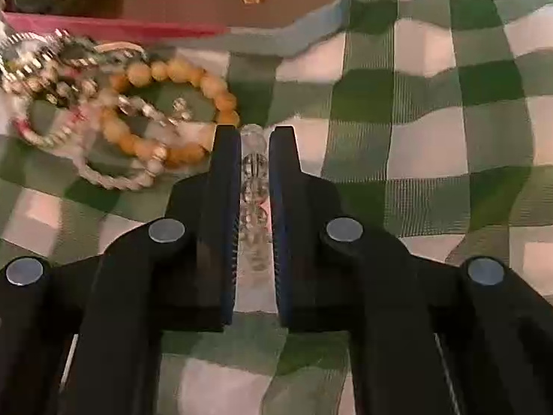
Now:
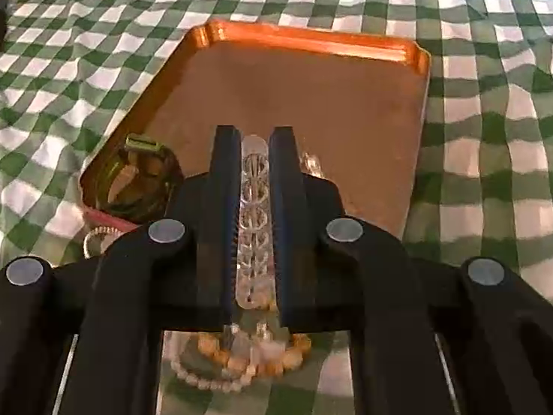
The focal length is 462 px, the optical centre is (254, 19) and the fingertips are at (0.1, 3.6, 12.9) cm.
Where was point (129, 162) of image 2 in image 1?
out of view
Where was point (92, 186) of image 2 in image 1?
out of view
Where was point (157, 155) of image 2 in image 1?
out of view
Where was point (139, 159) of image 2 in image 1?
out of view
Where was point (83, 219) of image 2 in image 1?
[4, 32]
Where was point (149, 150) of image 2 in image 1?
out of view
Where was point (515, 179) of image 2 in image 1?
out of view
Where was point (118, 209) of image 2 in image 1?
[33, 6]
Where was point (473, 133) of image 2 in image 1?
out of view
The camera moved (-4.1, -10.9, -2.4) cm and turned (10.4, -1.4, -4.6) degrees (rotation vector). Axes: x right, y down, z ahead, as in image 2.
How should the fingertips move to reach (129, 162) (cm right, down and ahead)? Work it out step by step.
In image 1: out of view, so can't triangulate
Depth by eye ≈ 34.5 cm
Right of the camera ≈ -9.9 cm
Down from the camera ≈ 11.3 cm
From the fingertips = (right, down, depth) - fingertips = (-9.9, 11.3, 34.5) - (0.1, 3.6, 12.9) = (-10.0, 7.7, 21.6) cm
Between the fingers? no
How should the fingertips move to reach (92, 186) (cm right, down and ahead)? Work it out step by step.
In image 1: out of view, so can't triangulate
Depth by eye ≈ 33.9 cm
Right of the camera ≈ -13.1 cm
Down from the camera ≈ 13.4 cm
From the fingertips = (right, down, depth) - fingertips = (-13.1, 13.4, 33.9) - (0.1, 3.6, 12.9) = (-13.2, 9.8, 21.0) cm
Between the fingers? no
